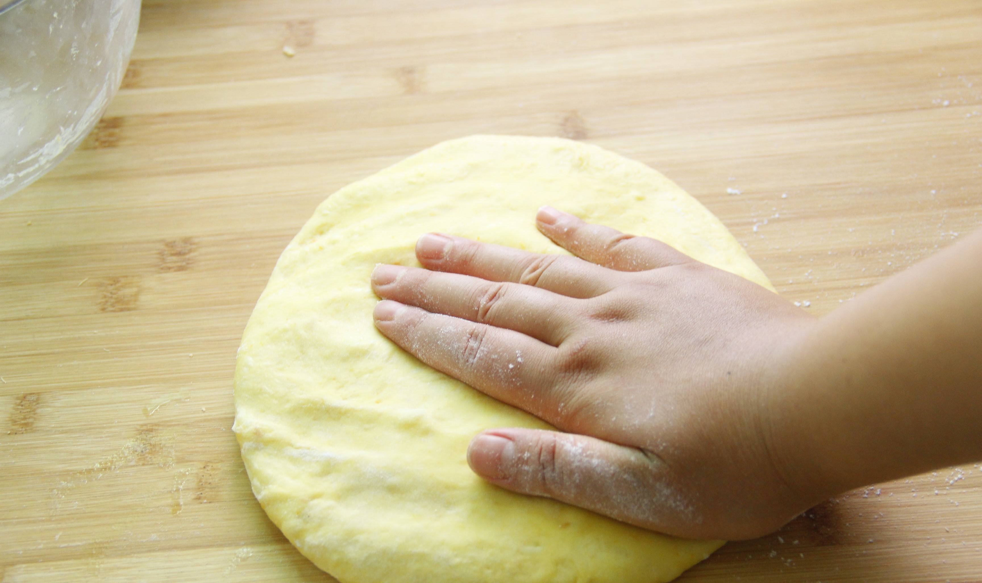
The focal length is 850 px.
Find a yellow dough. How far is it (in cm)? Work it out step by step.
Pixel: (415, 418)
Edge pixels: (345, 579), (541, 139)
Size in the image = sqrt((541 - 345)**2 + (579 - 139)**2) = 482 px
True size ~ 18.5 cm
Distance from the camera = focal length * true size / size in the image = 850 * 18.5 / 482 = 32.6 cm
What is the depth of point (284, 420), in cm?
32.9
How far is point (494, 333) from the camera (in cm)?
31.7
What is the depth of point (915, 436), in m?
0.250
